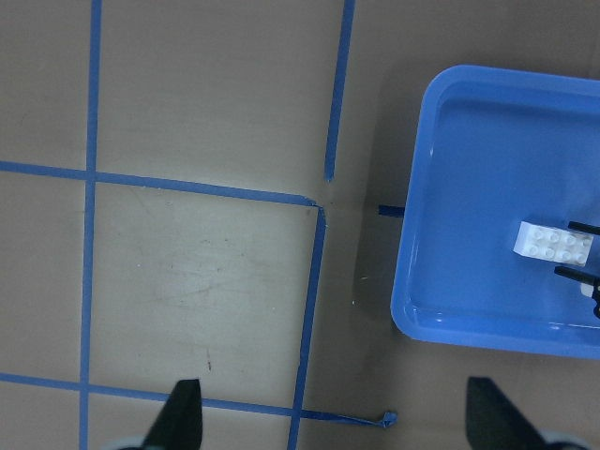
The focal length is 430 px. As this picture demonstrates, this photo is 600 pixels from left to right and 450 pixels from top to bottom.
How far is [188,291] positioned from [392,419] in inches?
10.57

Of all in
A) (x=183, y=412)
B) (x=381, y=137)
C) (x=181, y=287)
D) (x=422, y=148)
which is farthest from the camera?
(x=181, y=287)

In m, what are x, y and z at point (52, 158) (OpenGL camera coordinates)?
(-0.259, 0.067, -0.444)

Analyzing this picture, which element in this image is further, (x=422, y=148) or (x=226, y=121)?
(x=226, y=121)

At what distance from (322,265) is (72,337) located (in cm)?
28.8

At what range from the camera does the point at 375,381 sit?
48.0cm

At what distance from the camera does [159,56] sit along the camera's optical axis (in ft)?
1.392

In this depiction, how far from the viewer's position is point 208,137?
17.23 inches

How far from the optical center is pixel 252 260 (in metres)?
0.459

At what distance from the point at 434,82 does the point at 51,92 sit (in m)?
0.373

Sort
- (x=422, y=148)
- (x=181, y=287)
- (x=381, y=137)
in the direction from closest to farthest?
(x=422, y=148) < (x=381, y=137) < (x=181, y=287)

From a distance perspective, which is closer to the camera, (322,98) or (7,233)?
(322,98)

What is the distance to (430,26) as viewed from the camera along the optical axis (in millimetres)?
414

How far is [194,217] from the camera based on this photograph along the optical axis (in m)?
0.452

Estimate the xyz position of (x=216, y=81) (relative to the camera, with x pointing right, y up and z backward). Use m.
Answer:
(-0.087, 0.141, -0.427)

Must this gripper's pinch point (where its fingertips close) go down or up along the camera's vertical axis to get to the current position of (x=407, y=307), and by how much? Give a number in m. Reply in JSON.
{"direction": "down", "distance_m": 0.026}

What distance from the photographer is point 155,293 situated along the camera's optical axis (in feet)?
1.535

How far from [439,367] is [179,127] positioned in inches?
14.80

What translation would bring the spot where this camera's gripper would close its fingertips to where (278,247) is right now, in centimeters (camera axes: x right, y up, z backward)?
(-3.8, 3.4, -29.6)

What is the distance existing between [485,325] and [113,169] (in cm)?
41.6

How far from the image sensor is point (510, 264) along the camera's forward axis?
0.452 metres

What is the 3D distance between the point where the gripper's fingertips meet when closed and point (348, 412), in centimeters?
36.3

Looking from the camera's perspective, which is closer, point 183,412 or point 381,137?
point 183,412

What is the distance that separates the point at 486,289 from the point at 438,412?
5.97 inches

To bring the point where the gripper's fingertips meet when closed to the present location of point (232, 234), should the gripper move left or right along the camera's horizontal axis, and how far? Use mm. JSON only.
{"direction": "left", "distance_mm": 86}

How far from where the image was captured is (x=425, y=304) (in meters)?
0.461

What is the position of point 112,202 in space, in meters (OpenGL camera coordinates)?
(-0.199, 0.023, -0.451)
